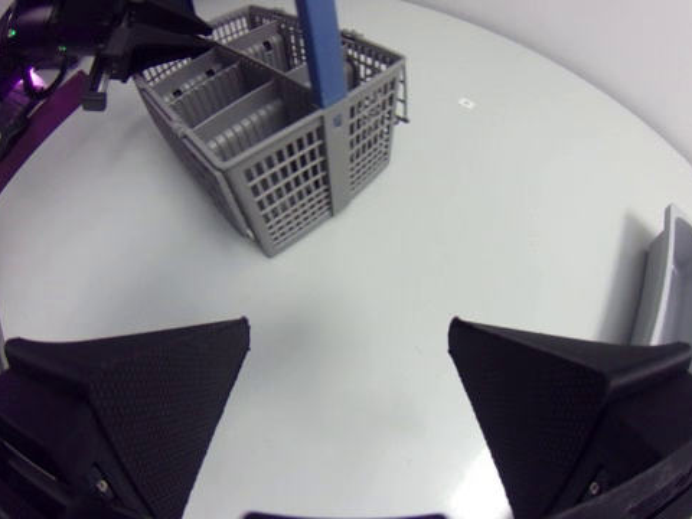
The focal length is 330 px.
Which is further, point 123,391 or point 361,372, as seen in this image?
point 361,372

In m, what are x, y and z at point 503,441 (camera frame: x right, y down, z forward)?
(0.038, 0.045, 0.065)

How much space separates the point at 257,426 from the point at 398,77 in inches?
10.40

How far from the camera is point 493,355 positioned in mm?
74

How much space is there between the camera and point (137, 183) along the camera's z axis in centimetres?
31.0

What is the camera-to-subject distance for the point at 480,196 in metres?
0.28

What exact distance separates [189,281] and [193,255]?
0.96 inches

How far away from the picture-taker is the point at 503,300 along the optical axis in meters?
0.24

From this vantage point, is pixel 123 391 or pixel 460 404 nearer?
pixel 123 391

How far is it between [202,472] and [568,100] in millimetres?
603

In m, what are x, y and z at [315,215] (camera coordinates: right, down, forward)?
(-0.024, -0.034, 0.253)

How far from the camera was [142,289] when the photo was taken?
25.4 cm

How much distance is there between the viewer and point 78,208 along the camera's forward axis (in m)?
0.30

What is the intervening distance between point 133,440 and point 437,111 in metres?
0.38

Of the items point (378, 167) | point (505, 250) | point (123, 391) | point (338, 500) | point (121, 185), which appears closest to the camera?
point (123, 391)

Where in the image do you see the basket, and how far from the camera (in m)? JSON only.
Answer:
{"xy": [273, 137], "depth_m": 0.160}

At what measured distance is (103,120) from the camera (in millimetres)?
380

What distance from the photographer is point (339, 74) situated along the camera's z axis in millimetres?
156
